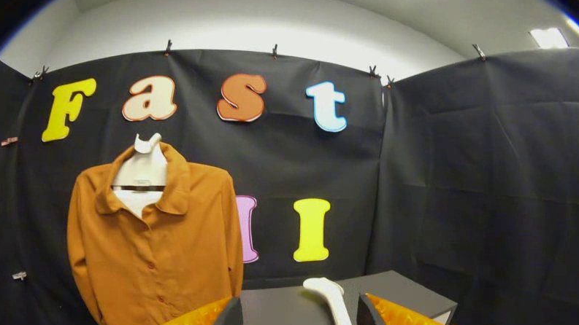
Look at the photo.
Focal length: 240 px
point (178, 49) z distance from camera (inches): 36
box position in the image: (282, 324)
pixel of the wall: (486, 182)
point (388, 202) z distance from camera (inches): 43
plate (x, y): not found
